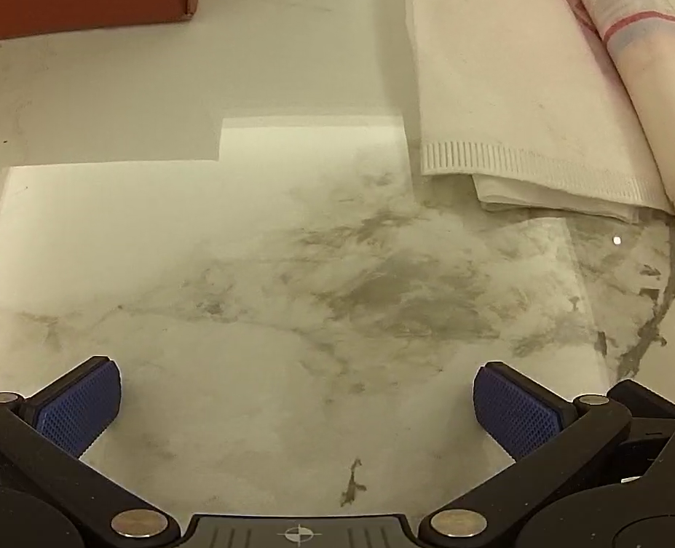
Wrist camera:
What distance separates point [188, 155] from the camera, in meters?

0.187 meters.

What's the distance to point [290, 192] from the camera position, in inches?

7.2 inches.

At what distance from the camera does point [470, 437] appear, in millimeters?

150 millimeters.

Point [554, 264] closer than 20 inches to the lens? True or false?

True.

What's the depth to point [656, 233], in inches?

7.4 inches.

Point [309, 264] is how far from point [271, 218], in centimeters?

2.1 centimeters.

